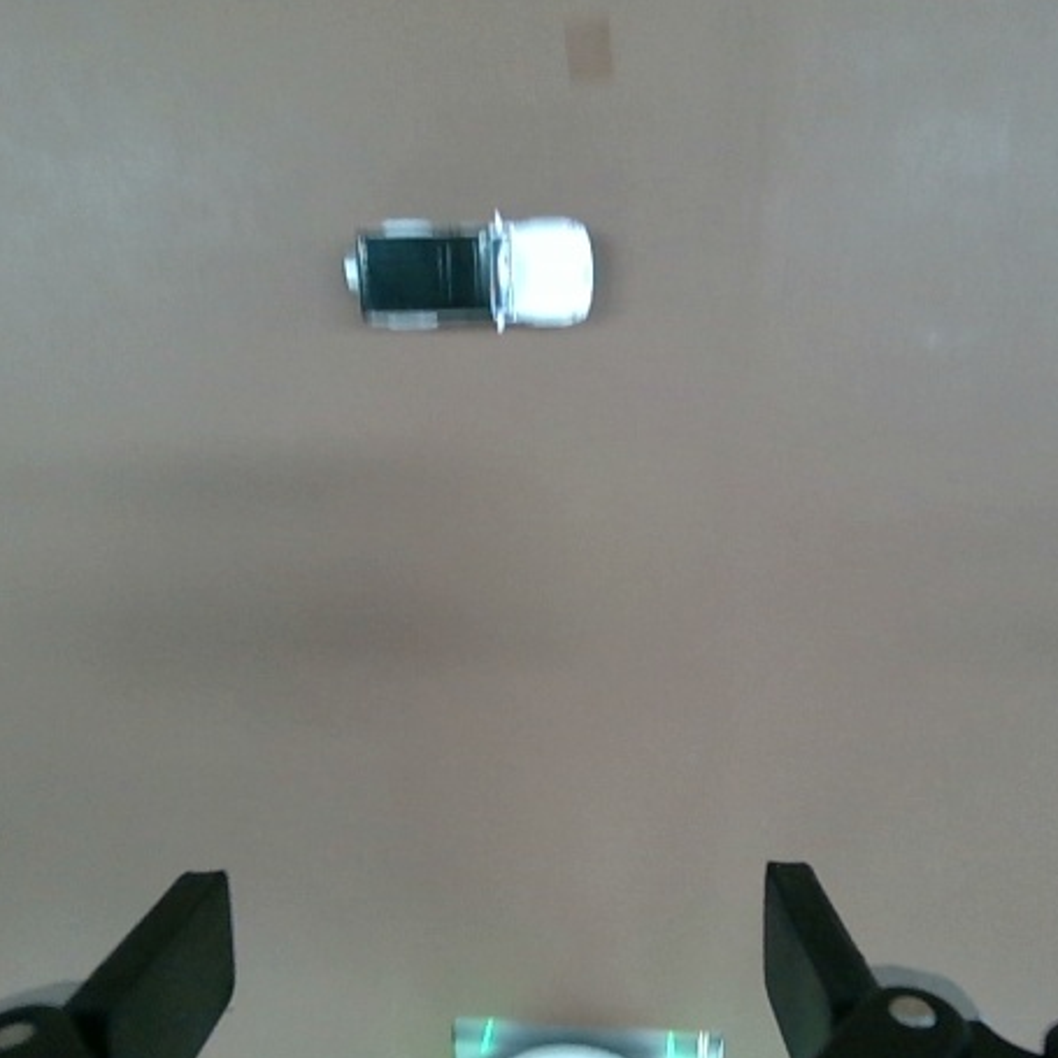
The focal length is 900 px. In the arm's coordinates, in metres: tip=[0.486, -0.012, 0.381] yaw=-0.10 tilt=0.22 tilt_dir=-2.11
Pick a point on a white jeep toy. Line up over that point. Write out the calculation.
White jeep toy: at (477, 275)
Where the gripper would land: (602, 462)
Offset right in the image ≈ -0.065 m
Offset up in the image ≈ 0.109 m
Image right, in the arm's axes = (cos(yaw), sin(yaw)) = (cos(-0.10), sin(-0.10)) = (0.995, -0.100)
Image up, in the arm's axes = (-sin(yaw), cos(yaw)) = (0.100, 0.995)
Move = offset right × image right + offset up × image up = -0.065 × (0.995, -0.100) + 0.109 × (0.100, 0.995) = (-0.054, 0.115) m
Goal = tip + move = (0.486, -0.012) + (-0.054, 0.115) = (0.432, 0.103) m
Length of the move = √((-0.054)² + 0.115²) = 0.127 m
Lined up already (within 0.02 m)? 0.127 ≥ 0.02, so no
